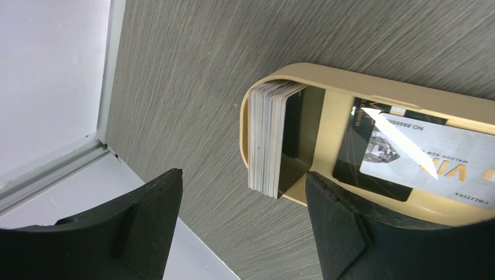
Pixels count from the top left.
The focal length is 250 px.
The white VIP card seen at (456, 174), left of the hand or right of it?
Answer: right
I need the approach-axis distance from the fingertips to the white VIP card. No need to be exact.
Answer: approx. 8 millimetres
